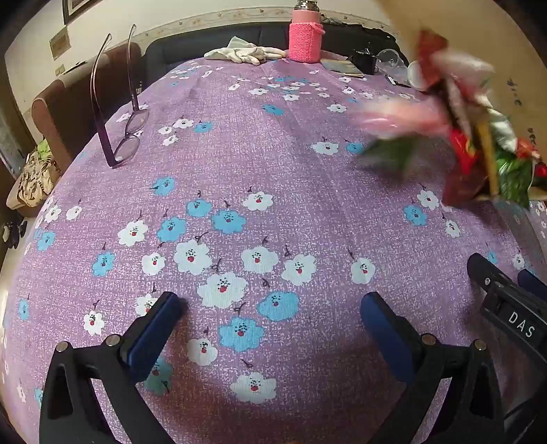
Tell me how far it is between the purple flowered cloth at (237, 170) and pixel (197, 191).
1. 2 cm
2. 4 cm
2
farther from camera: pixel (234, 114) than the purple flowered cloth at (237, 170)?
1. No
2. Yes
2
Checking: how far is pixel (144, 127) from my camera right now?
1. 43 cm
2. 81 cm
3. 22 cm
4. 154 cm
3
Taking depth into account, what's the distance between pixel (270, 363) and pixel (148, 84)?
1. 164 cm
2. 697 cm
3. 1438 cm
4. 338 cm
1
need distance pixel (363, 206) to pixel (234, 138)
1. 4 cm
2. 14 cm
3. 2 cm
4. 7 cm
2
